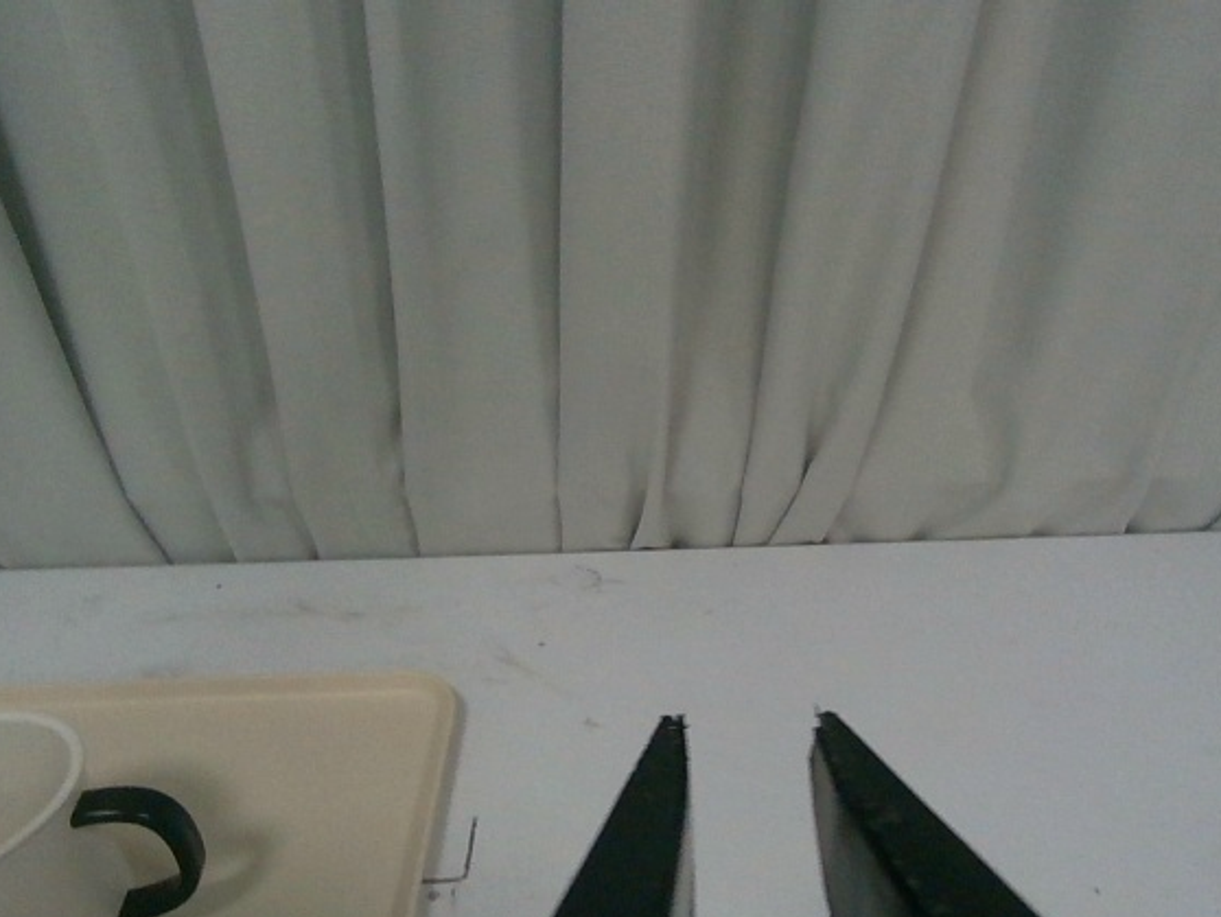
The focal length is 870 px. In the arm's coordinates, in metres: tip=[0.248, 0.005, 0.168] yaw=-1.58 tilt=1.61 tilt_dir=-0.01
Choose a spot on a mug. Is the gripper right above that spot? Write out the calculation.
Mug: pixel (7, 876)
Spot straight below the gripper: below the picture
Gap right in the picture ≈ -0.220 m
Gap up in the picture ≈ 0.122 m
Picture right, in the arm's axes = (cos(yaw), sin(yaw)) = (cos(-1.58), sin(-1.58)) = (-0.009, -1.000)
Picture up, in the arm's axes = (-sin(yaw), cos(yaw)) = (1.000, -0.009)
Move = gap right · picture right + gap up · picture up = -0.220 · (-0.009, -1.000) + 0.122 · (1.000, -0.009) = (0.124, 0.219) m
New position = tip + move = (0.248, 0.005) + (0.124, 0.219) = (0.372, 0.224) m
Distance to move = √(0.124² + 0.219²) = 0.252 m
Lined up (within 0.02 m)? 0.252 ≥ 0.02, so no
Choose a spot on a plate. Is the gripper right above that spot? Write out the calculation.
Plate: pixel (353, 876)
Spot straight below the gripper: below the picture
Gap right in the picture ≈ -0.141 m
Gap up in the picture ≈ 0.196 m
Picture right, in the arm's axes = (cos(yaw), sin(yaw)) = (cos(-1.58), sin(-1.58)) = (-0.009, -1.000)
Picture up, in the arm's axes = (-sin(yaw), cos(yaw)) = (1.000, -0.009)
Move = gap right · picture right + gap up · picture up = -0.141 · (-0.009, -1.000) + 0.196 · (1.000, -0.009) = (0.197, 0.139) m
New position = tip + move = (0.248, 0.005) + (0.197, 0.139) = (0.445, 0.144) m
Distance to move = √(0.197² + 0.139²) = 0.241 m
Lined up (within 0.02 m)? 0.241 ≥ 0.02, so no
